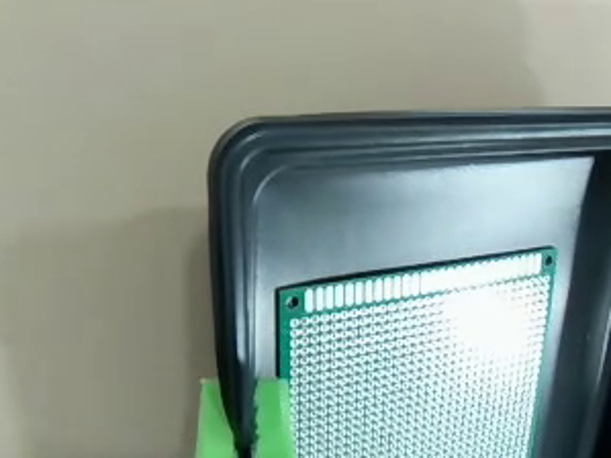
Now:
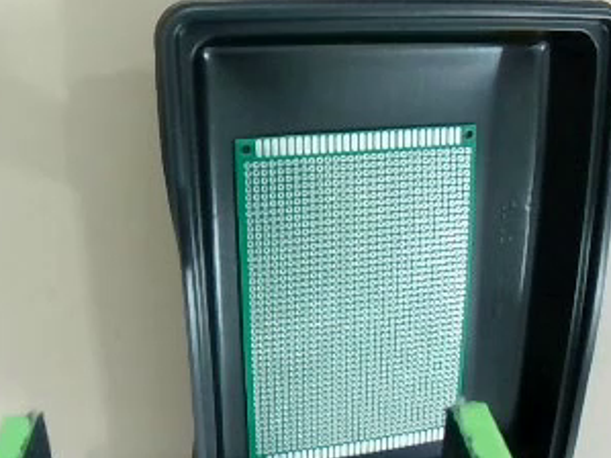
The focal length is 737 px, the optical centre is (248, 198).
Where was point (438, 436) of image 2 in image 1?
out of view
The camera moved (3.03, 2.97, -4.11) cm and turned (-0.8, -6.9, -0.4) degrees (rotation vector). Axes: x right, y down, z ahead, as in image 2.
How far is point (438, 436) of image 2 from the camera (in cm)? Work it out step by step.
Match in image 1: out of view, so can't triangulate
Depth by eye ≈ 26.3 cm
